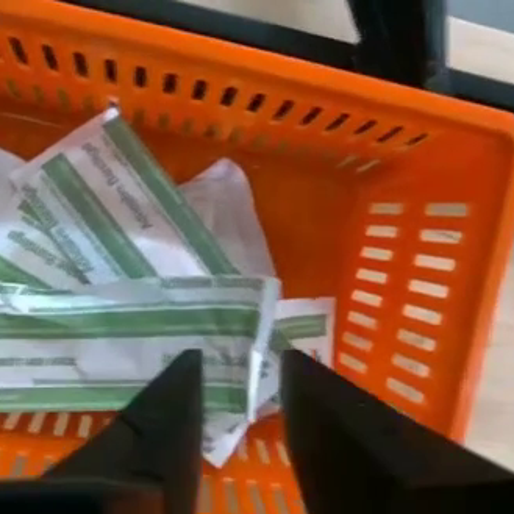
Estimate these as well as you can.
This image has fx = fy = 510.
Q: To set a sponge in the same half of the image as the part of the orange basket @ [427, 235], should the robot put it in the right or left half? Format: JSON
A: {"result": "right"}
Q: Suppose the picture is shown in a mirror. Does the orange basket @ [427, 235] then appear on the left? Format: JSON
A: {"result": "yes"}
